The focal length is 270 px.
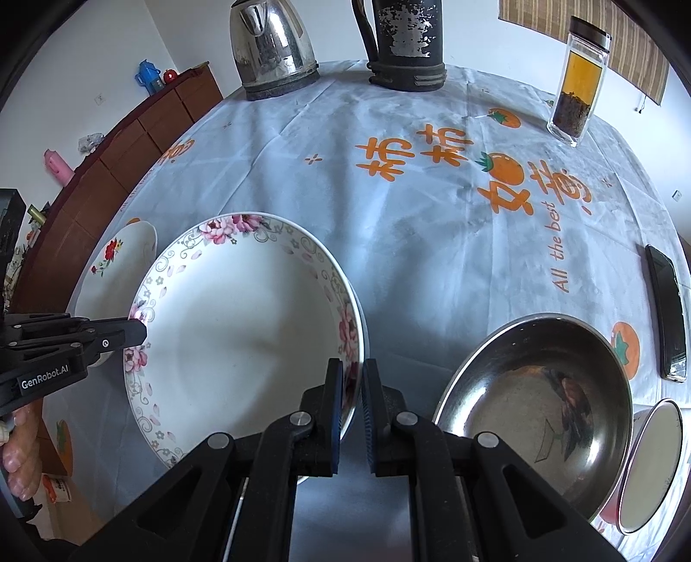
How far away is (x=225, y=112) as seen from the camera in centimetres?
40.5

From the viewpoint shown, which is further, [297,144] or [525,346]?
[297,144]

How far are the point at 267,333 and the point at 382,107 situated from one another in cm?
34.3

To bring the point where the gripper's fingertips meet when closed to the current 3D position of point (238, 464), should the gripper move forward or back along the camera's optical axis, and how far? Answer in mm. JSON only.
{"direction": "back", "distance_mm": 67}

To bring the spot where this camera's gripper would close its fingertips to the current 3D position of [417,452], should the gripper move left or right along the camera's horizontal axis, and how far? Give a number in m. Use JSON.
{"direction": "right", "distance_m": 0.018}

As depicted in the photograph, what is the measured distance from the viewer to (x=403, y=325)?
17.6cm

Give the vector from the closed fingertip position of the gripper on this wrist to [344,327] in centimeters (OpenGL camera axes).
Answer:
(-0.3, 2.1, -1.1)

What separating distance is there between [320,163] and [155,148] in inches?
80.22

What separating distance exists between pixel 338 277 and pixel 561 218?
0.778 feet

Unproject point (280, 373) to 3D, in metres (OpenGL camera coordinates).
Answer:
(-0.042, -0.047, -0.156)

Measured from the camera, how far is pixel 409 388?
0.520 feet

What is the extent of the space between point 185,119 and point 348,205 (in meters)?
2.276

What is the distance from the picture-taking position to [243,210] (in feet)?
0.818

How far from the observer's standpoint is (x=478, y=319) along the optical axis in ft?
0.560

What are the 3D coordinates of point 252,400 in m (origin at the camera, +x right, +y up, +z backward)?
(-0.061, -0.066, -0.153)

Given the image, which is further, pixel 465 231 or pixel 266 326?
pixel 465 231

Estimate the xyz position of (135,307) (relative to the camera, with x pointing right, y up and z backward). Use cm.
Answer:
(-15.9, -0.7, -15.1)

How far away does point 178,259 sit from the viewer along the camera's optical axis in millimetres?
168

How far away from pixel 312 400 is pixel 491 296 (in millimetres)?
150

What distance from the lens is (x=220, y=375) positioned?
16.3cm

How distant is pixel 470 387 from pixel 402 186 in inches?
7.43

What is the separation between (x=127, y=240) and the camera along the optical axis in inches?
9.60

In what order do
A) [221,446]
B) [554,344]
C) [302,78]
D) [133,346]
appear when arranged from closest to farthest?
1. [221,446]
2. [554,344]
3. [133,346]
4. [302,78]

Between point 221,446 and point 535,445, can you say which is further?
point 535,445

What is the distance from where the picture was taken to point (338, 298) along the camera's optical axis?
14.4 cm

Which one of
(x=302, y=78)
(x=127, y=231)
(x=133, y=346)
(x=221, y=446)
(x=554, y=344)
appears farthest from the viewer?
(x=302, y=78)

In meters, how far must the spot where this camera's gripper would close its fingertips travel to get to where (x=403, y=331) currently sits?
0.060
